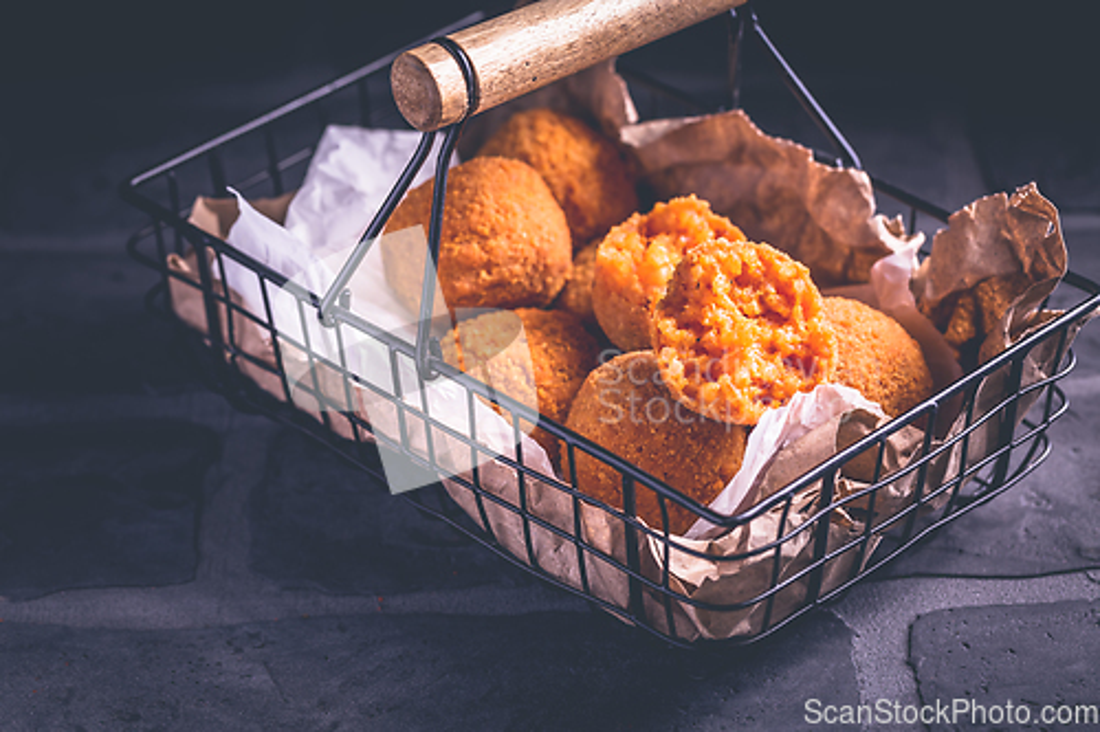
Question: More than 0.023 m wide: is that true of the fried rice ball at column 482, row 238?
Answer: Yes

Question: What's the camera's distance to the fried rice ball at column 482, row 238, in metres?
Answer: 0.453 m

